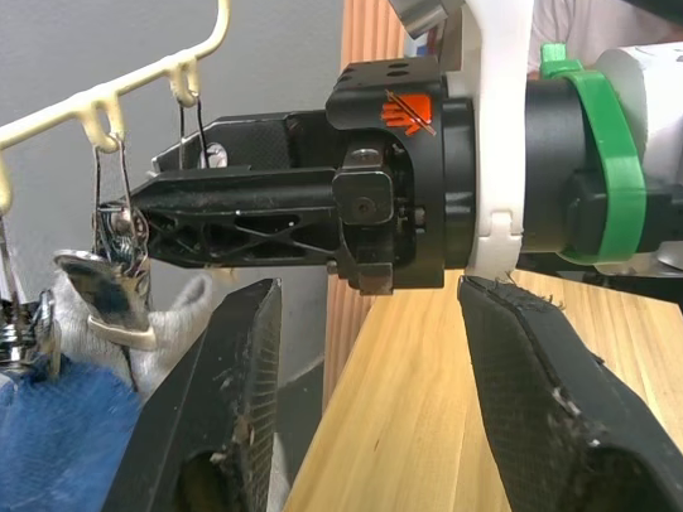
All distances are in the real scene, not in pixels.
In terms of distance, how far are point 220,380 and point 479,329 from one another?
0.165 ft

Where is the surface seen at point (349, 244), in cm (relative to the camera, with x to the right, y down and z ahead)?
(0.1, -0.3, 11.8)

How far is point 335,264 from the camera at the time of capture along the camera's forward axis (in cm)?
12.4

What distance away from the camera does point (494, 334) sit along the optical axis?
3.36 inches

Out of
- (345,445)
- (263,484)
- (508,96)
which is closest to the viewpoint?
(263,484)

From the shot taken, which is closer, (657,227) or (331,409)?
(657,227)

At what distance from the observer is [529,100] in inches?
4.66

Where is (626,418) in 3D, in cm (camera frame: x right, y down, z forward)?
(3.5, 2.0, 6.2)

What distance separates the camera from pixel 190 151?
0.146 meters

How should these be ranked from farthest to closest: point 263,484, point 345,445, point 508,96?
point 345,445, point 508,96, point 263,484

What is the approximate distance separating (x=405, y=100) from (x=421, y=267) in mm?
41

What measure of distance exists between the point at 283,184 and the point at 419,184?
3.3 centimetres

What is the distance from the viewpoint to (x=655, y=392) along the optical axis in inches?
15.97

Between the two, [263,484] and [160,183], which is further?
[160,183]

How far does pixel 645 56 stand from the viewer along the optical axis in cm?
12.0

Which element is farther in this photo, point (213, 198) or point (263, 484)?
point (213, 198)

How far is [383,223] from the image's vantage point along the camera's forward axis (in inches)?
4.50

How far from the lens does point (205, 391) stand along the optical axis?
2.60 inches

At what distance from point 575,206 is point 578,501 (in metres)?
0.068

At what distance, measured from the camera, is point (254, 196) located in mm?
120

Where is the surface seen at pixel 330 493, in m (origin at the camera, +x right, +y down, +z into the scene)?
(-0.008, 0.155, 0.324)

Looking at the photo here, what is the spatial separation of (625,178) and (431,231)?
43 millimetres
